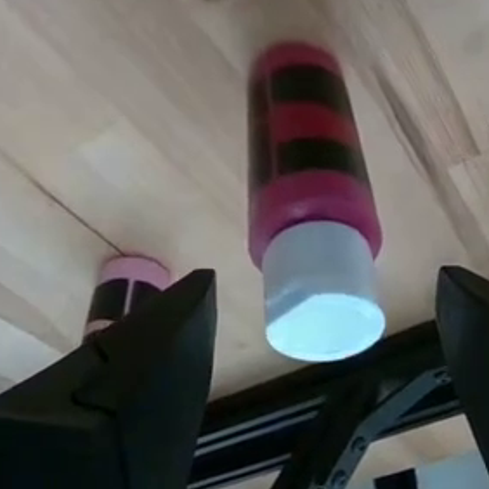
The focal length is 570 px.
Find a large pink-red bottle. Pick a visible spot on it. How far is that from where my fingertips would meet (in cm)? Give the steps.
Where the fingertips would meet: pixel (341, 299), depth: about 10.9 cm
Large pink-red bottle: pixel (314, 238), depth: about 12.7 cm
Ahead = object depth - fingertip depth = 12.7 - 10.9 = 1.8 cm
Right of the fingertips: about -0.4 cm
Down from the fingertips: about -1.1 cm
Straight-line distance = sqrt(ahead^2 + right^2 + down^2) = sqrt(1.8^2 + (-0.4)^2 + (-1.1)^2) = 2.1 cm
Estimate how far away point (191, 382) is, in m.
0.09
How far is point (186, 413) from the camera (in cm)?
8.4
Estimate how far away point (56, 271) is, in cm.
25.8
